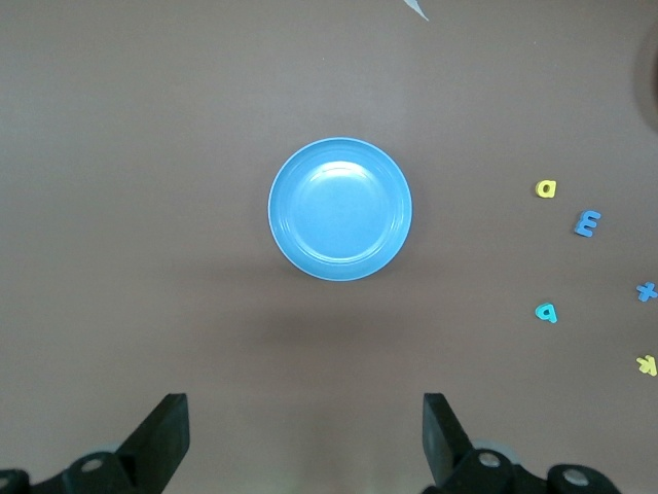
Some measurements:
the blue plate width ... 0.197 m
